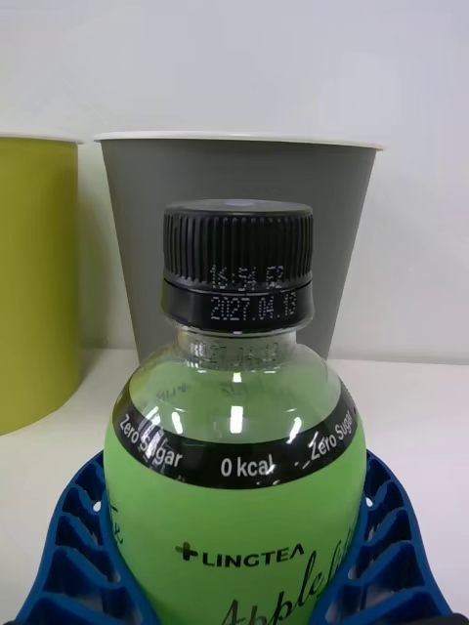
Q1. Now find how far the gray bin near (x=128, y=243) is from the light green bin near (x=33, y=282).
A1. 91 millimeters

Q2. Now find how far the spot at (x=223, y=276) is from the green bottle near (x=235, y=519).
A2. 52 millimeters

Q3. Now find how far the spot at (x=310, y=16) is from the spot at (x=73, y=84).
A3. 216 millimeters

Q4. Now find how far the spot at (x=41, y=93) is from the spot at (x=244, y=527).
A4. 405 millimeters

